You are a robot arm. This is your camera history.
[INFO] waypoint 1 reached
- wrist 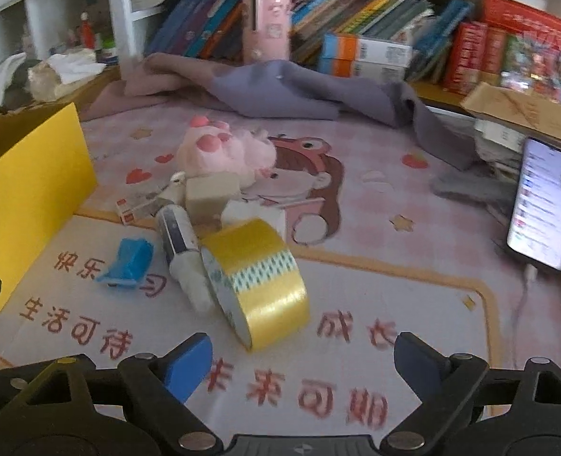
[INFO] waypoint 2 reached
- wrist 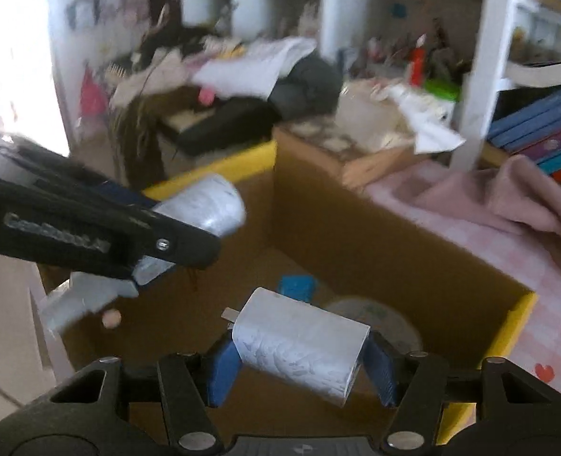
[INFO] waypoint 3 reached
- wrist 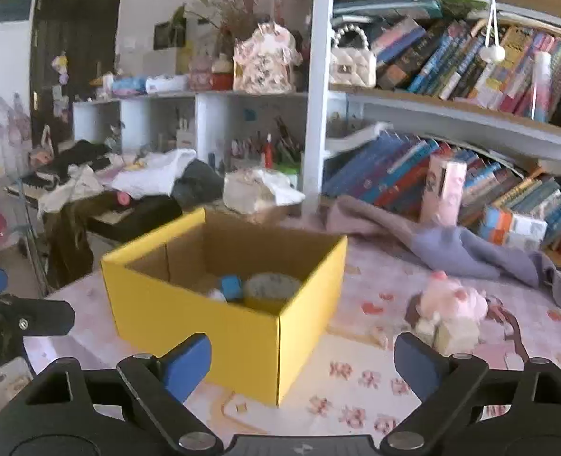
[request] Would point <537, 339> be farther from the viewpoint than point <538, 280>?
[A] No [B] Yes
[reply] A
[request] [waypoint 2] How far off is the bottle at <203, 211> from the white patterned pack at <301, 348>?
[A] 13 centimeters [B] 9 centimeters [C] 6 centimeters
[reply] B
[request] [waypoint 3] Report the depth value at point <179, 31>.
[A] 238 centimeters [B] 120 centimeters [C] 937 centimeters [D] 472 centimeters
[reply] B
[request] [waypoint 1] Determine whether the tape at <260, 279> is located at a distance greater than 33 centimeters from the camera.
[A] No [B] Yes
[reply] A
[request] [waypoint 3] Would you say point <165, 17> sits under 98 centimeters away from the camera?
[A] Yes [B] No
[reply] B
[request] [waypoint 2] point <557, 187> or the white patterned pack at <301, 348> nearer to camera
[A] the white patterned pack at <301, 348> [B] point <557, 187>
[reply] A
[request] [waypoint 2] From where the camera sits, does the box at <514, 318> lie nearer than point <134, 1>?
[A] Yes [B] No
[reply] A
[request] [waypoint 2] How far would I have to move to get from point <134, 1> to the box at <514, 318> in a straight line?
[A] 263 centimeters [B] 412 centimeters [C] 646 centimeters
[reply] A
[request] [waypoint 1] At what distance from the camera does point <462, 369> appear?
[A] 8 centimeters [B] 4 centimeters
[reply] A
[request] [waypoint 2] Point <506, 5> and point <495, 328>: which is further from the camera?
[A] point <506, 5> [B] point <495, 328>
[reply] A
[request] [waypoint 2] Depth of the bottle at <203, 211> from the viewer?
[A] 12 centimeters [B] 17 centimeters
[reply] B
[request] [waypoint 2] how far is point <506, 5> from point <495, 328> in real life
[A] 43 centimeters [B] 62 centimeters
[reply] A
